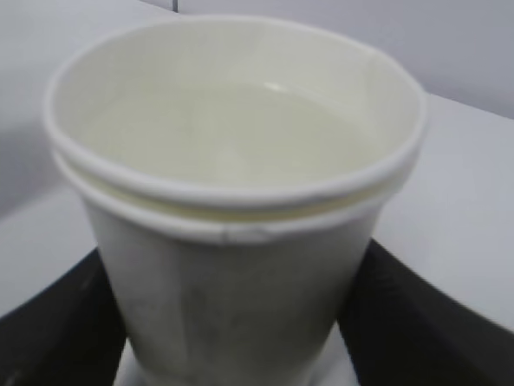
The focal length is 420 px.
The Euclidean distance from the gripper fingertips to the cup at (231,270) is 60 millimeters.
